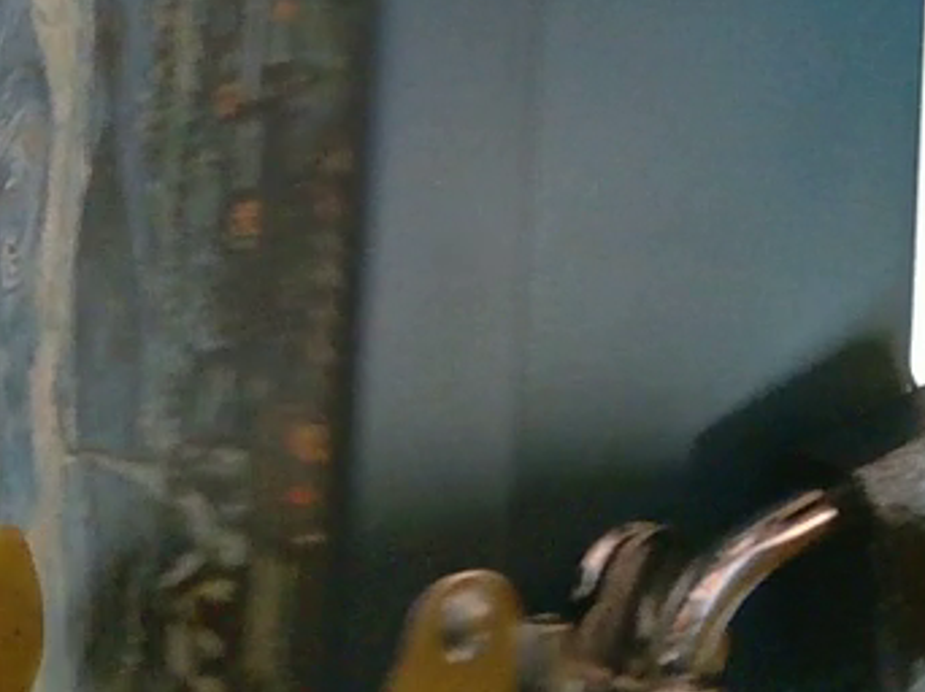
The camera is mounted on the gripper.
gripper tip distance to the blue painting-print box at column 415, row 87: 0.05m
